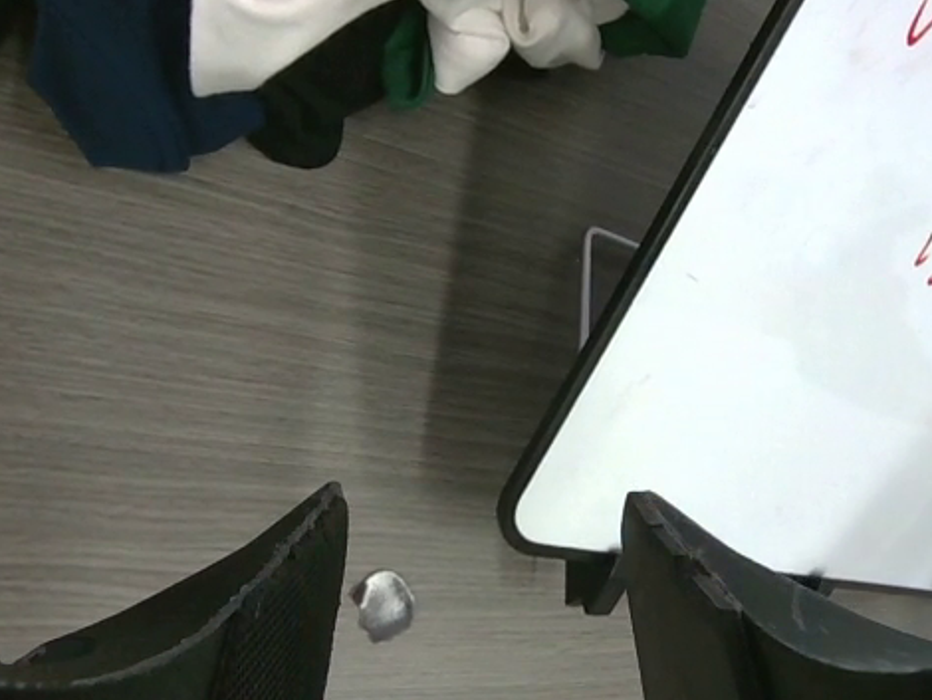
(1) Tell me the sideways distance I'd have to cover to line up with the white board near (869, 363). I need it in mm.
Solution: 156 mm right
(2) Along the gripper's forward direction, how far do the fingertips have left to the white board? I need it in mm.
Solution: 138 mm
